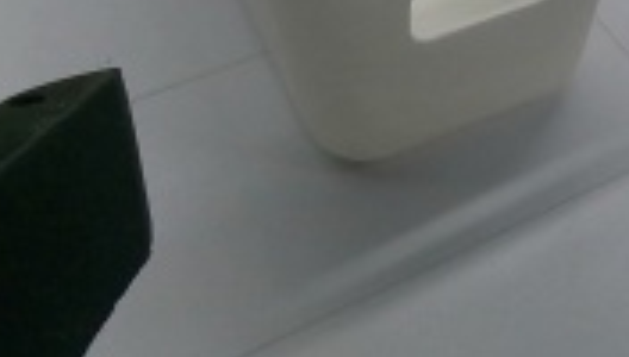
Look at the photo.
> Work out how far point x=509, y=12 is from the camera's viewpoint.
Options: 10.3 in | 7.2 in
7.2 in
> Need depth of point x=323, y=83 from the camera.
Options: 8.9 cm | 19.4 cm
19.4 cm
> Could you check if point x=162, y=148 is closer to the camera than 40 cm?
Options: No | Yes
Yes
